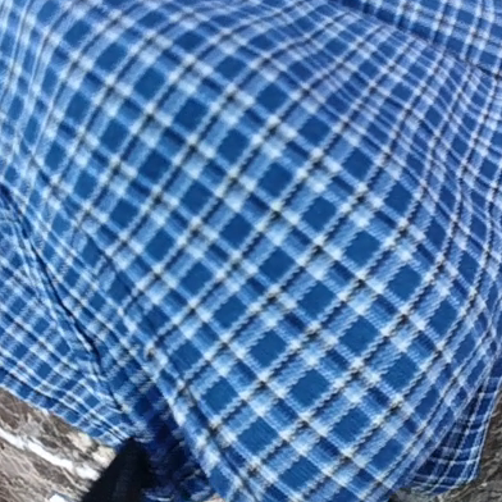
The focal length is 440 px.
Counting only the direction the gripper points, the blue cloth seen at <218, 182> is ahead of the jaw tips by 0.3 in.
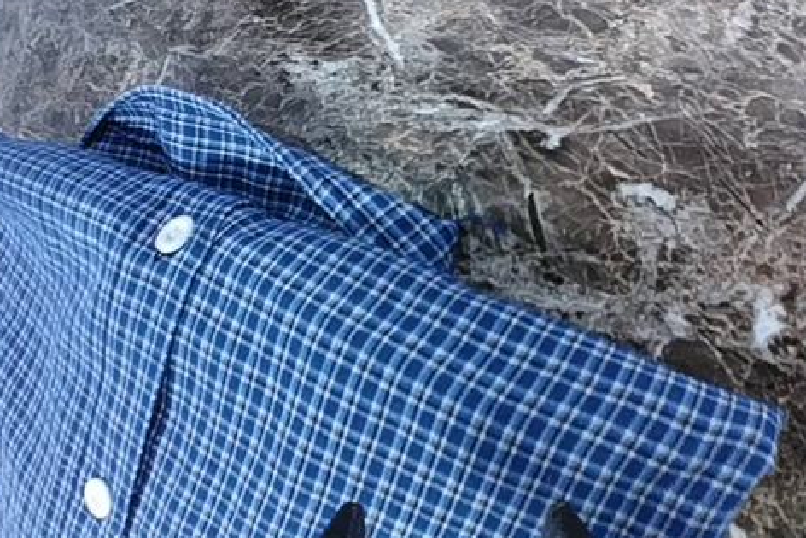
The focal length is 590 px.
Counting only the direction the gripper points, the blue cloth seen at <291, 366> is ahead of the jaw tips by 1.8 in.
